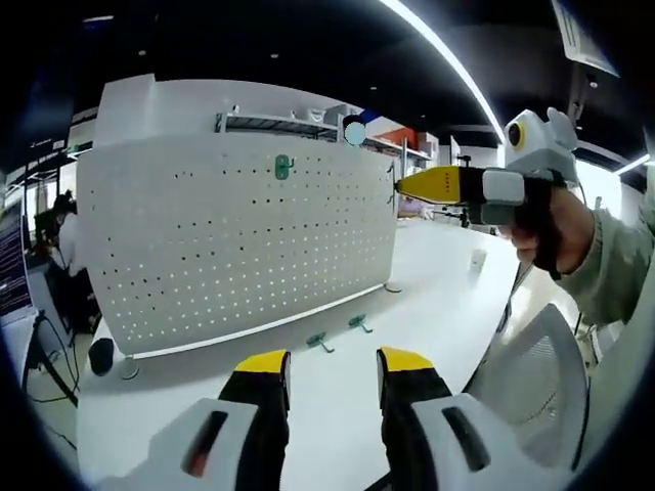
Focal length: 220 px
1. How far from the camera would you say the point at column 372, row 92 is, in feet?
9.3 feet
2. What distance is the point at column 322, row 302 from the camera at, in feet?
1.6 feet
3. Distance of the point at column 332, row 208 from the lens, in feet?
1.4 feet
4. What's the camera's distance to the point at column 186, row 120, in feet?
6.0 feet
5. Which is closer to the camera if you compare the point at column 332, row 397 and the point at column 403, row 73?
the point at column 332, row 397
6. What's the depth to the point at column 407, row 123, in feet?
13.2 feet
